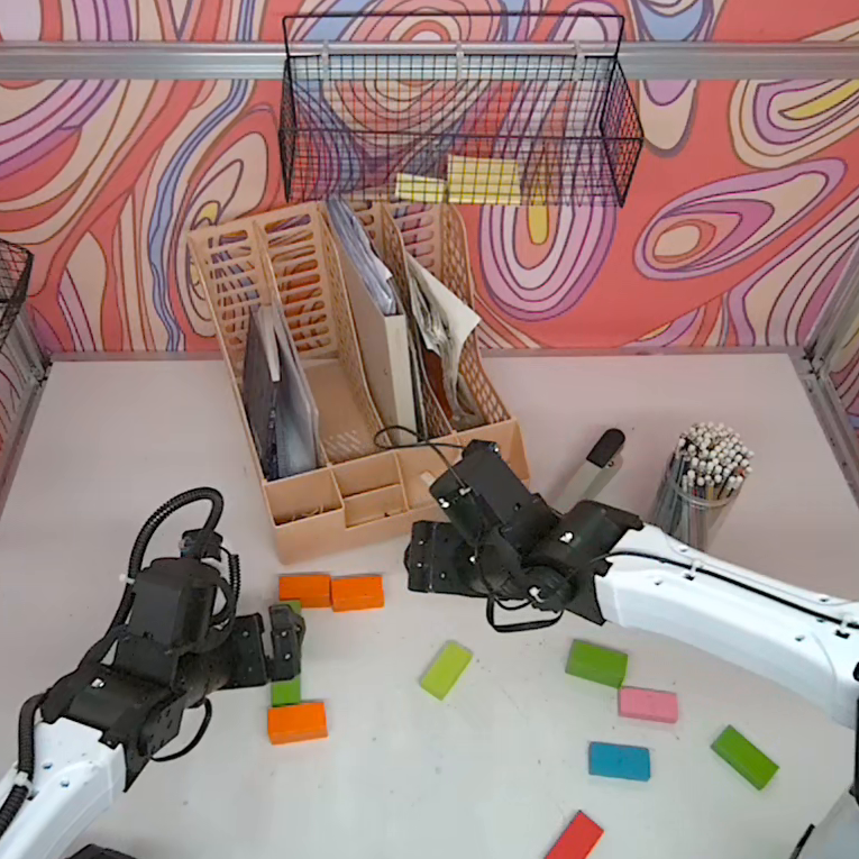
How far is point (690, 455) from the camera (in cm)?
87.6
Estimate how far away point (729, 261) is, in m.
1.15
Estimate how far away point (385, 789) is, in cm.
84.5
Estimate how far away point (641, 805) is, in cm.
83.4
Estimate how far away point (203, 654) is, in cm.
69.8
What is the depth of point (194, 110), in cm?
98.4
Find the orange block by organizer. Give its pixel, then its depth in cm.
(312, 590), 96.3 cm
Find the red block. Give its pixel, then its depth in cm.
(577, 839), 80.3 cm
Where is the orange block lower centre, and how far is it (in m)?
(301, 723), 0.890 m
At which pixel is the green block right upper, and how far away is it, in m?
(588, 659), 0.905 m
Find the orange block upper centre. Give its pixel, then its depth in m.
(357, 593), 0.968 m
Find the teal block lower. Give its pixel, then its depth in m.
(630, 764), 0.851 m
